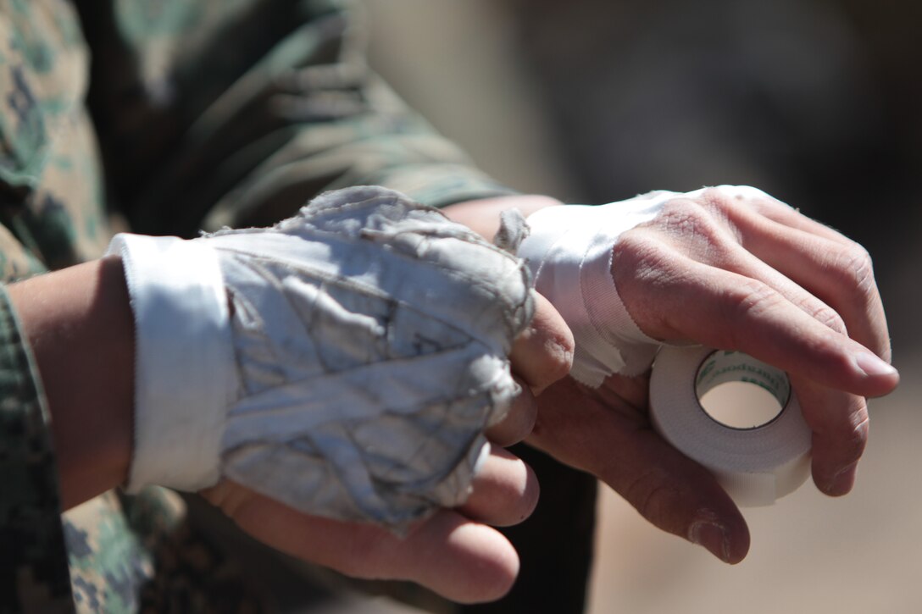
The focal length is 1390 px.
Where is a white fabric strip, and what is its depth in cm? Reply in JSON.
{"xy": [178, 360], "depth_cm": 40.1}
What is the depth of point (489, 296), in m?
0.421
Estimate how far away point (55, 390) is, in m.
0.402
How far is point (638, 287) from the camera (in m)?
0.470
